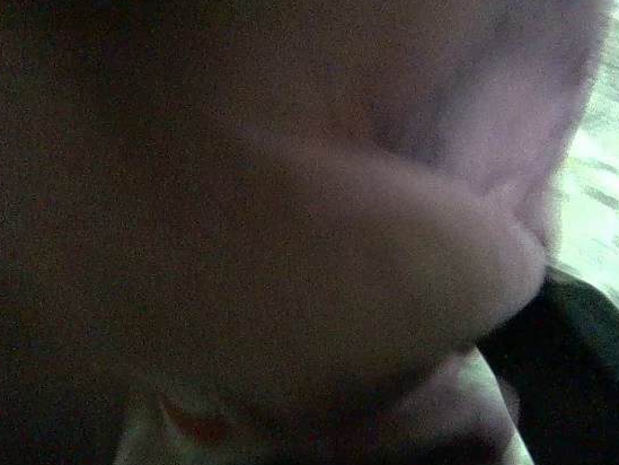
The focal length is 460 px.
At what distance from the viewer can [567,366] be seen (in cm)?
6.8

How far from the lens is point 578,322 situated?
0.07 metres

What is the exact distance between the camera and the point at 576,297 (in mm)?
72

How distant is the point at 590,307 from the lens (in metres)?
0.07

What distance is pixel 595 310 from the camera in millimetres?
69

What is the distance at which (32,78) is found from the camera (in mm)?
51

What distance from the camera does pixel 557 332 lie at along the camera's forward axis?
70 millimetres

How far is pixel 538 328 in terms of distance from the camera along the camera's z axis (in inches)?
2.89
